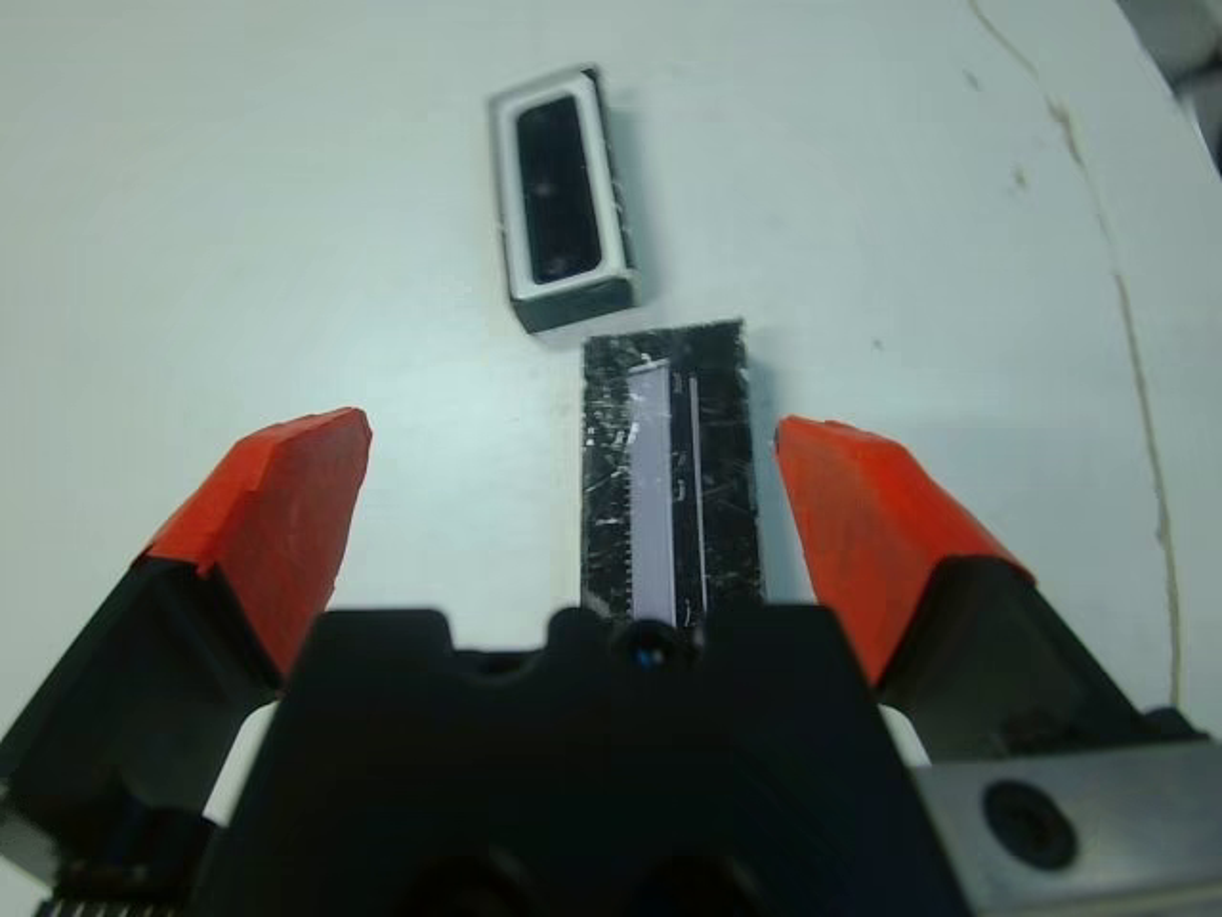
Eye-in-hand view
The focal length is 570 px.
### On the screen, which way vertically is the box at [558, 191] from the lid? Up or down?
Up.

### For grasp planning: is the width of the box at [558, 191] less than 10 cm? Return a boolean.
True

